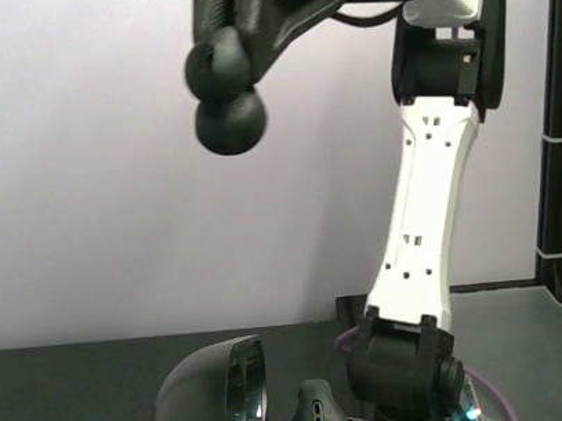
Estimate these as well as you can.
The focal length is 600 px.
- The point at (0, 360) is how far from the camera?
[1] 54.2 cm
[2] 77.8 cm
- 2
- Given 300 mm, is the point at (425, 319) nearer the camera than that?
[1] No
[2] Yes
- 1
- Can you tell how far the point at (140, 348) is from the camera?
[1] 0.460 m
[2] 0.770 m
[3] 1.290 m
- 2
